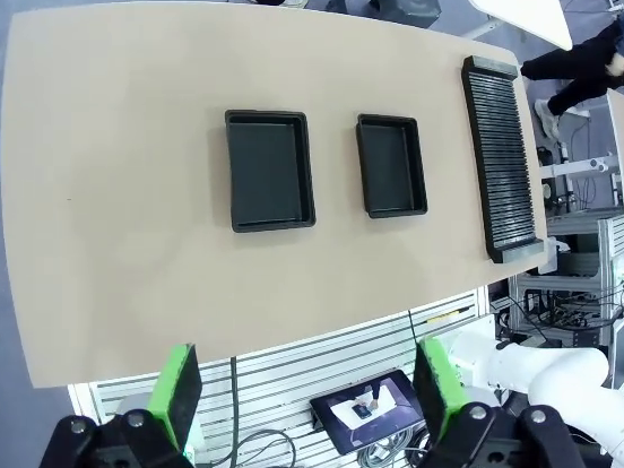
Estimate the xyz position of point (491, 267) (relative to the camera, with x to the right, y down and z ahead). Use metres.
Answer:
(0.418, 0.079, 0.888)

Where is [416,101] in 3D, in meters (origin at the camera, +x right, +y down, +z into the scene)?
(0.218, -0.275, 0.799)

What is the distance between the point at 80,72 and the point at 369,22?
560 mm

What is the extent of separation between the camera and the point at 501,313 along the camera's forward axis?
2.076m

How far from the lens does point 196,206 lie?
0.604 meters

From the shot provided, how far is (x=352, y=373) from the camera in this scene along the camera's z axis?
874mm

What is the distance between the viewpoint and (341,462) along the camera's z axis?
862 mm

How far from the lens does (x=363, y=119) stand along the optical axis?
709 millimetres

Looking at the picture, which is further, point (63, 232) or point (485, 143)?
point (485, 143)

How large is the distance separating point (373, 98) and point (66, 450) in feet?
2.501

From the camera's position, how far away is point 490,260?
0.886 metres

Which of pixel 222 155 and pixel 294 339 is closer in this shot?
pixel 222 155

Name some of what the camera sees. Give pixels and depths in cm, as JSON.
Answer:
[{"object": "rack", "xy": [501, 157], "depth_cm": 88.2}]

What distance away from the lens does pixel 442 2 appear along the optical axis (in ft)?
6.727

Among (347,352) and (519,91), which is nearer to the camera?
(347,352)

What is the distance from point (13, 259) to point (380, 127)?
0.673m

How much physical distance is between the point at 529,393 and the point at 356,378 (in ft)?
1.258

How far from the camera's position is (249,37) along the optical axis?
643mm
